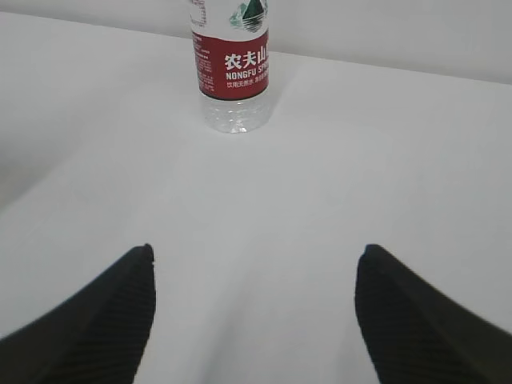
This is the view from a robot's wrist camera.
**Lining up with the bottle @ x=230, y=30 — what's the left/right and up/down move for the gripper?
(1) left by 1.4 cm, down by 5.2 cm (2) left by 1.4 cm, up by 5.2 cm**
(2) left by 1.4 cm, up by 5.2 cm

**What's the approach distance from the fingertips to the bottle @ x=230, y=30?
(1) 21.4 cm (2) 62.1 cm (3) 36.4 cm**
(1) 21.4 cm

